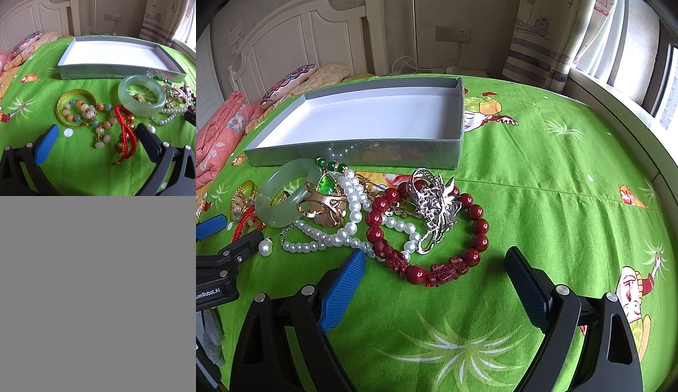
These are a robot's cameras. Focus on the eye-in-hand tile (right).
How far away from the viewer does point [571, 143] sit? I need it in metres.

Around 0.201 metres

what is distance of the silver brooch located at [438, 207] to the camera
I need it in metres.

Around 0.131 metres

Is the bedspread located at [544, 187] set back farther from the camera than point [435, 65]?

No

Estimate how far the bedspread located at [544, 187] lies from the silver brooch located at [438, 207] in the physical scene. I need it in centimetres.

Around 9.8 centimetres

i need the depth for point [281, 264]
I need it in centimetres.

Around 10.9 centimetres

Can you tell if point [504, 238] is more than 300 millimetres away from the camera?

No

